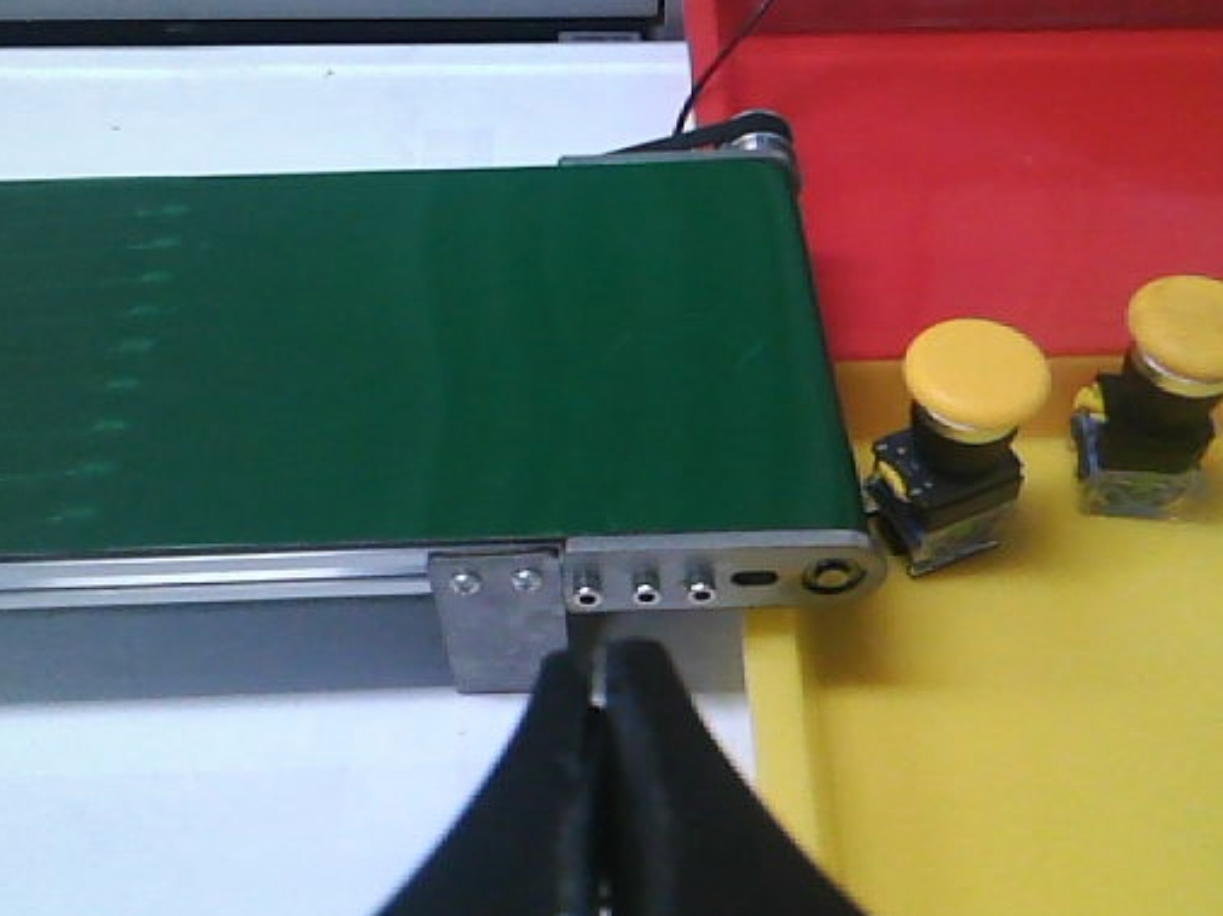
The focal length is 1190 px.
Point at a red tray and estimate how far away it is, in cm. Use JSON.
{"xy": [1038, 129], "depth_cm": 51.0}
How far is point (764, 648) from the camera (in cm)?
31.9
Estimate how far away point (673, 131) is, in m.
0.47
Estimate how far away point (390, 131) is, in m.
0.52
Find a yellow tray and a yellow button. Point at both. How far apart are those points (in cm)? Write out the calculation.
Yellow tray: pixel (1081, 755), depth ~ 32.5 cm
Yellow button: pixel (975, 370), depth ~ 31.7 cm
Gap across the image ~ 10.9 cm
Depth gap = 32.5 - 31.7 = 0.8 cm
Total distance = sqrt(gap across the image**2 + depth gap**2) = sqrt(10.9**2 + 0.8**2) = 10.9 cm
